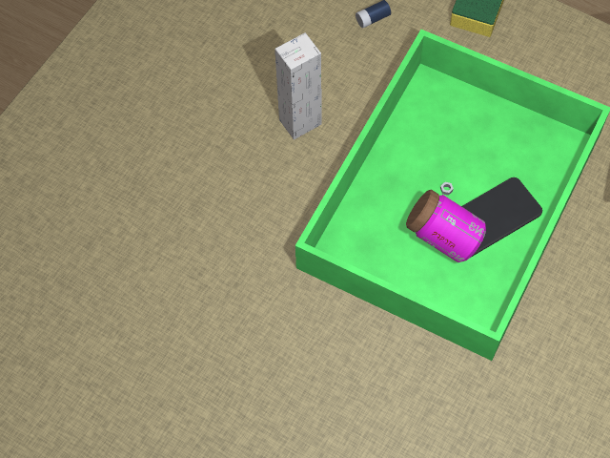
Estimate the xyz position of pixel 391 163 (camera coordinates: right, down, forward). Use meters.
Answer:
(0.127, -0.096, 1.730)

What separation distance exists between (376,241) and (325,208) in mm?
99

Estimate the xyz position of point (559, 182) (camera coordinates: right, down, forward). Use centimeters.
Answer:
(37.1, -6.7, 171.2)

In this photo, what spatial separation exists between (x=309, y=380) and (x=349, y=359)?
62 mm

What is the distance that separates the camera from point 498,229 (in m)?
1.671

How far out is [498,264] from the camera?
5.431ft

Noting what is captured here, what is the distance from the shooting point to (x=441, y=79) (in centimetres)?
179.3

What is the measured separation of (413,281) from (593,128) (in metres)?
0.361

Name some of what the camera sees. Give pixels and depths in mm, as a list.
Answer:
- box (298, 85): 1632 mm

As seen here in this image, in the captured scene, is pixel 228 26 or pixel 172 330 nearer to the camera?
pixel 172 330

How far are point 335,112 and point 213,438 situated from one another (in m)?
0.530

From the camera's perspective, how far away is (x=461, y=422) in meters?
1.559

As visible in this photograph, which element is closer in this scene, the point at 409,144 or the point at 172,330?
the point at 172,330

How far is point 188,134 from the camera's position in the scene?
1.760 meters

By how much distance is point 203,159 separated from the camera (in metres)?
1.740

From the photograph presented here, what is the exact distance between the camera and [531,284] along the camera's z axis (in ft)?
5.396

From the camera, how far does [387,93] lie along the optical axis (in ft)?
5.571
